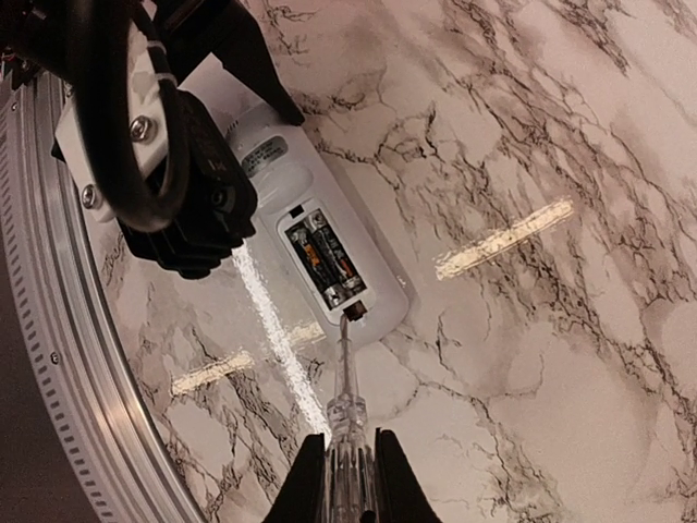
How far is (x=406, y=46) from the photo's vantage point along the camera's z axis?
19.8 centimetres

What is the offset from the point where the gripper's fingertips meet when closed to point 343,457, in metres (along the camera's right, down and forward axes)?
(-0.001, -0.003, -0.011)

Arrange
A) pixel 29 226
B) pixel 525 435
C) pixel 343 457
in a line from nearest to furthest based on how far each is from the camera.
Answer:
1. pixel 343 457
2. pixel 525 435
3. pixel 29 226

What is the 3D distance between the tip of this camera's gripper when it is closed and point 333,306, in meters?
0.091

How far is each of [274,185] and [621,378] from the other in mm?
220

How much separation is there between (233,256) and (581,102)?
0.737 ft

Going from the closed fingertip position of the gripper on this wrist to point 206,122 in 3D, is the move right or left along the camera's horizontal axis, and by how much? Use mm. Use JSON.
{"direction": "left", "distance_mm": 41}

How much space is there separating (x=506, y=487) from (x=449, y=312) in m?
0.112

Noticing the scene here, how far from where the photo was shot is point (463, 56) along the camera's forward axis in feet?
0.625

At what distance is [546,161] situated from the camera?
0.179m

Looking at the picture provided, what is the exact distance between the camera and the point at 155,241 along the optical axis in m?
0.086

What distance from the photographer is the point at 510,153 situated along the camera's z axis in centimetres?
18.4

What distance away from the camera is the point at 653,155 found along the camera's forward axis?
6.45 inches

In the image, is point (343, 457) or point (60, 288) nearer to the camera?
point (343, 457)

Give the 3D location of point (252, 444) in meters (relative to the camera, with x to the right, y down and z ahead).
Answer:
(-0.054, 0.113, 0.206)

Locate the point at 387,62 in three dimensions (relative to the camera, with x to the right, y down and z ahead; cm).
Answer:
(2.8, -11.5, 20.0)

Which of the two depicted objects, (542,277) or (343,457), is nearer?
(343,457)

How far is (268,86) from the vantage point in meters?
0.155

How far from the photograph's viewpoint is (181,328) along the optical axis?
0.219 metres

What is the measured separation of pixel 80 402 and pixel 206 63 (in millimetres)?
277

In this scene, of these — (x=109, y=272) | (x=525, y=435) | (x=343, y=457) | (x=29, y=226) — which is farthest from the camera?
(x=29, y=226)

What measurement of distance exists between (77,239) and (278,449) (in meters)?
0.215

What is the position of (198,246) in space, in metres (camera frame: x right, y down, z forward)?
(-0.036, -0.003, 0.092)

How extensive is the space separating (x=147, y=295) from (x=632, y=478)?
1.104ft

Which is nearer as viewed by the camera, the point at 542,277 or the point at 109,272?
the point at 542,277

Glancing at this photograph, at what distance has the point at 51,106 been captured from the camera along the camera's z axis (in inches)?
10.41

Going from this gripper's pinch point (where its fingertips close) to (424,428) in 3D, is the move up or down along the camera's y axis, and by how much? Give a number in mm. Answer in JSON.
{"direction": "down", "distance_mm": 41}
